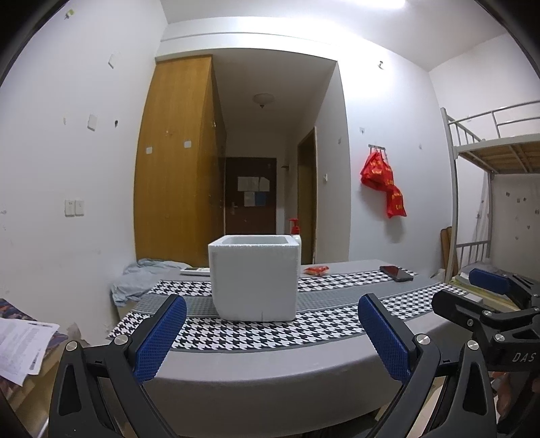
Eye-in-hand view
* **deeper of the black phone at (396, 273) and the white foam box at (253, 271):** black phone
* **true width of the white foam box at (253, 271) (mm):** 170
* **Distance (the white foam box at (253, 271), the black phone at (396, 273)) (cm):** 56.6
